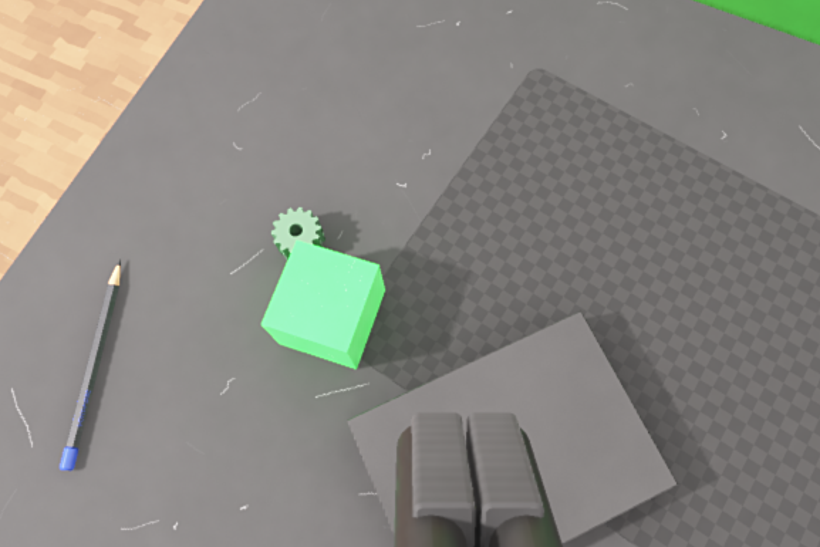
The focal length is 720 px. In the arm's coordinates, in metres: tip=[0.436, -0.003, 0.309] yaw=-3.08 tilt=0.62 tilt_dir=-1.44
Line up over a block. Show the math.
Block: at (326, 304)
Where the gripper would land if lowered vertically: (447, 497)
Error right in the image: about -0.066 m
Error up in the image: about 0.099 m
Image right, in the arm's axes = (cos(yaw), sin(yaw)) = (cos(-3.08), sin(-3.08)) = (-0.998, -0.062)
Image up, in the arm's axes = (-sin(yaw), cos(yaw)) = (0.062, -0.998)
Move = error right * image right + error up * image up = -0.066 * (-0.998, -0.062) + 0.099 * (0.062, -0.998) = (0.072, -0.095) m
Goal = tip + move = (0.436, -0.003) + (0.072, -0.095) = (0.508, -0.098) m
Distance to move = sqrt(0.072^2 + (-0.095)^2) = 0.119 m
Lined up to begin with (within 0.02 m)? 0.119 >= 0.02, so no
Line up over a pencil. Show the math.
Pencil: at (91, 372)
Where the gripper would land if lowered vertically: (447, 497)
Error right in the image: about -0.211 m
Error up in the image: about 0.070 m
Image right, in the arm's axes = (cos(yaw), sin(yaw)) = (cos(-3.08), sin(-3.08)) = (-0.998, -0.062)
Image up, in the arm's axes = (-sin(yaw), cos(yaw)) = (0.062, -0.998)
Move = error right * image right + error up * image up = -0.211 * (-0.998, -0.062) + 0.070 * (0.062, -0.998) = (0.215, -0.057) m
Goal = tip + move = (0.436, -0.003) + (0.215, -0.057) = (0.651, -0.060) m
Distance to move = sqrt(0.215^2 + (-0.057)^2) = 0.222 m
Lined up to begin with (within 0.02 m)? 0.222 >= 0.02, so no
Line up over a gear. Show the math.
Gear: at (297, 230)
Where the gripper would land if lowered vertically: (447, 497)
Error right in the image: about -0.093 m
Error up in the image: about 0.158 m
Image right, in the arm's axes = (cos(yaw), sin(yaw)) = (cos(-3.08), sin(-3.08)) = (-0.998, -0.062)
Image up, in the arm's axes = (-sin(yaw), cos(yaw)) = (0.062, -0.998)
Move = error right * image right + error up * image up = -0.093 * (-0.998, -0.062) + 0.158 * (0.062, -0.998) = (0.103, -0.152) m
Goal = tip + move = (0.436, -0.003) + (0.103, -0.152) = (0.539, -0.155) m
Distance to move = sqrt(0.103^2 + (-0.152)^2) = 0.184 m
Lined up to begin with (within 0.02 m)? 0.184 >= 0.02, so no
